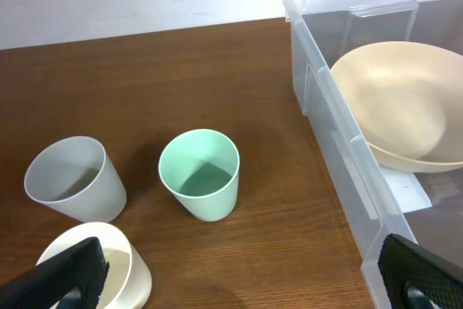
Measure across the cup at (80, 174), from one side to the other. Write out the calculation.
Real size ≈ 7.6 cm
Edge pixels: (64, 213), (96, 140)
Apparent size = √((96 - 64)² + (213 - 140)²) = 80 px
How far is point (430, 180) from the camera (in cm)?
33.5
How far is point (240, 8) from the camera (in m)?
0.536
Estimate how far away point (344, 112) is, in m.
0.229
